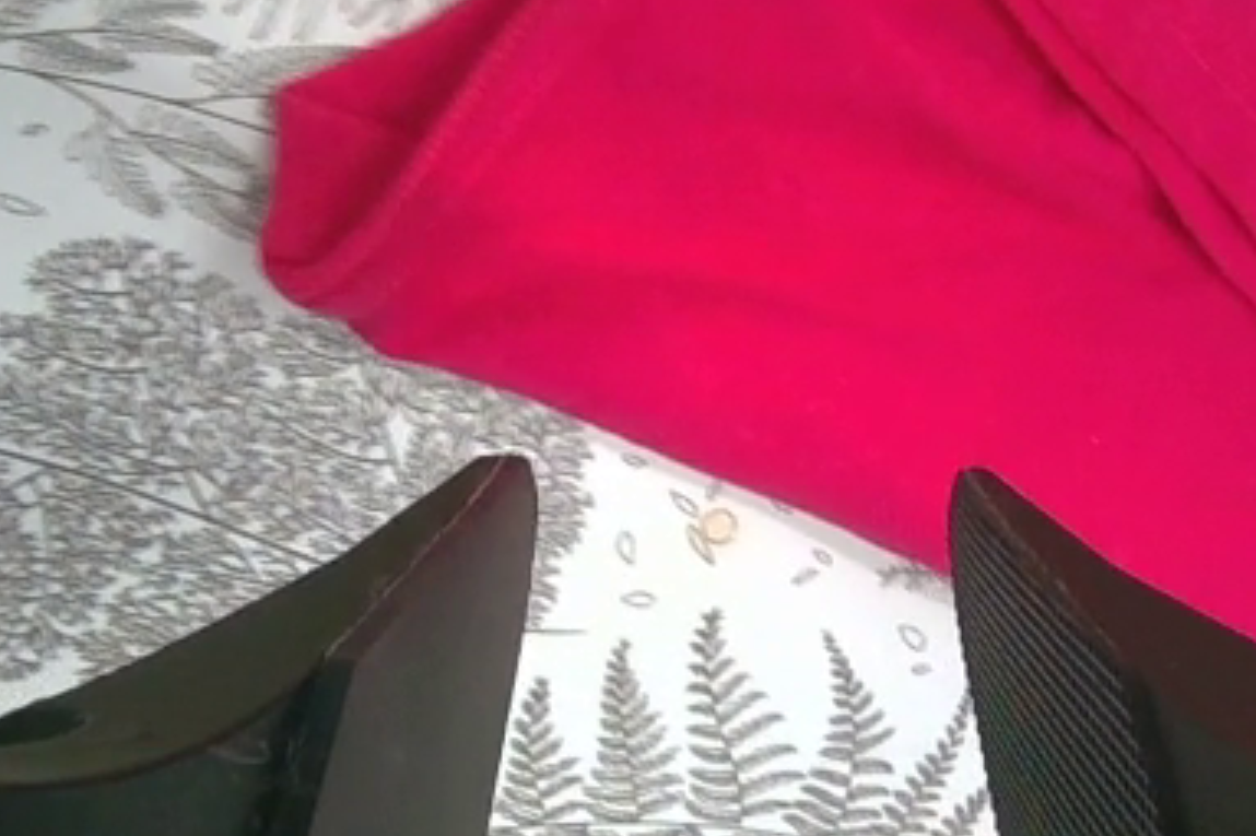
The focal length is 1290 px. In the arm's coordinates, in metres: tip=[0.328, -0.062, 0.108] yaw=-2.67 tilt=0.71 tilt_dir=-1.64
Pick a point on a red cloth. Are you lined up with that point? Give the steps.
Red cloth: pixel (1100, 63)
Where the gripper would land if lowered vertically: (546, 325)
Gap right in the picture: about 0.109 m
Gap up in the picture: about 0.041 m
Picture right, in the arm's axes = (cos(yaw), sin(yaw)) = (cos(-2.67), sin(-2.67)) = (-0.891, -0.454)
Picture up, in the arm's axes = (-sin(yaw), cos(yaw)) = (0.454, -0.891)
Move = gap right * picture right + gap up * picture up = 0.109 * (-0.891, -0.454) + 0.041 * (0.454, -0.891) = (-0.079, -0.086) m
New position = tip + move = (0.328, -0.062) + (-0.079, -0.086) = (0.249, -0.148) m
Distance to move = sqrt((-0.079)^2 + (-0.086)^2) = 0.117 m
Lined up (within 0.02 m)? 0.117 >= 0.02, so no
